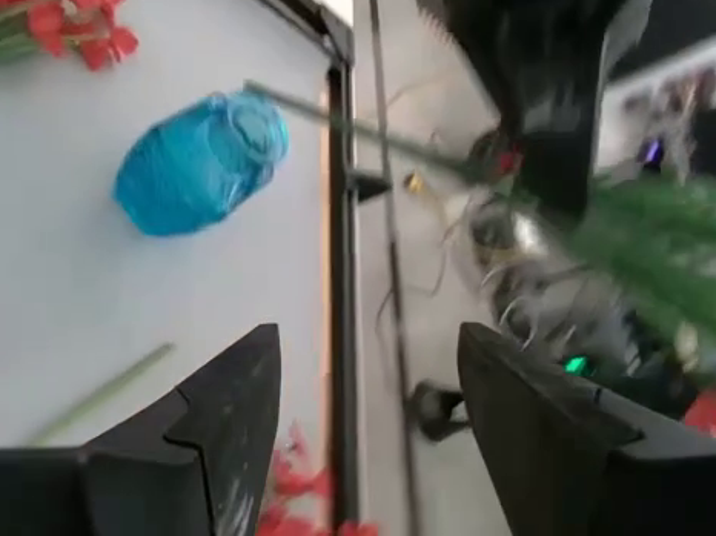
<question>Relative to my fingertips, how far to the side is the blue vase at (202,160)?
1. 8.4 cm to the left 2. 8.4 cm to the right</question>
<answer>1</answer>
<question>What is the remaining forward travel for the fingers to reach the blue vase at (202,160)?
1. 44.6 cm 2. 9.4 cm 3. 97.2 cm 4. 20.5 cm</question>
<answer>4</answer>
